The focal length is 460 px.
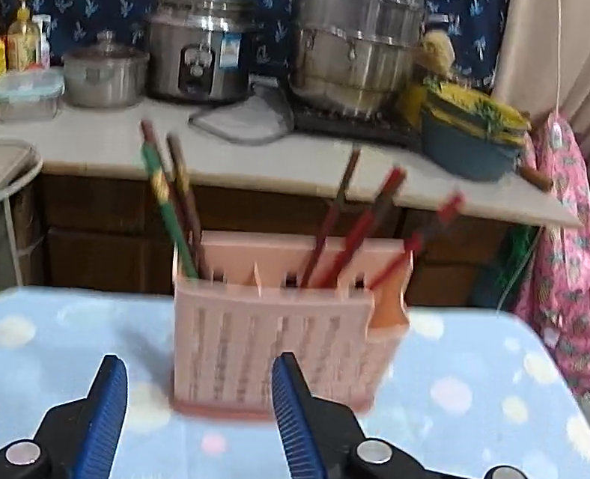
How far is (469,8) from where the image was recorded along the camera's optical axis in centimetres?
107.6

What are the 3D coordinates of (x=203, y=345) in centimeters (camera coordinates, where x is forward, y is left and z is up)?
(32.3, 6.5, -7.7)

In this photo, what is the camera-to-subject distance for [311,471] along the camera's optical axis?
0.080 meters

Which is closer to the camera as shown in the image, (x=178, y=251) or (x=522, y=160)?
(x=178, y=251)

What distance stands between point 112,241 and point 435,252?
2.220 ft

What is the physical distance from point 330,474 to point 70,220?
2.834 ft

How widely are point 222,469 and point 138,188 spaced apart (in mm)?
599

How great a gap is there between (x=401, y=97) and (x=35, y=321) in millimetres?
828

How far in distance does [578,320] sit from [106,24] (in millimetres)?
1431

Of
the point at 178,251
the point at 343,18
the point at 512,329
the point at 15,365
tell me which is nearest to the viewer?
the point at 178,251

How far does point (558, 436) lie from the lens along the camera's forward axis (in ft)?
1.328

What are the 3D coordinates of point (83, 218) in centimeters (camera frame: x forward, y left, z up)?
(81.8, 40.3, 4.1)

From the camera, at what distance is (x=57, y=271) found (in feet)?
2.848

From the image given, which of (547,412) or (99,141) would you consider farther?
(99,141)

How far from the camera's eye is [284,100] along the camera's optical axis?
1113 mm

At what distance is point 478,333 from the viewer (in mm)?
532

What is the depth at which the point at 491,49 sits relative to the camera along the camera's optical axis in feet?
3.651

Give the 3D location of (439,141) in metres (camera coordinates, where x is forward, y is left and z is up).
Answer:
(0.895, -0.299, 0.196)

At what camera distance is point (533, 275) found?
1000 mm

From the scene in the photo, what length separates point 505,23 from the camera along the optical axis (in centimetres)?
108.6

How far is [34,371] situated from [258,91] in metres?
0.948

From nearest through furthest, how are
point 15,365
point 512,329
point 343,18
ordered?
point 15,365 → point 512,329 → point 343,18

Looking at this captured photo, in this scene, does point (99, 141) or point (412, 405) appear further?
point (99, 141)
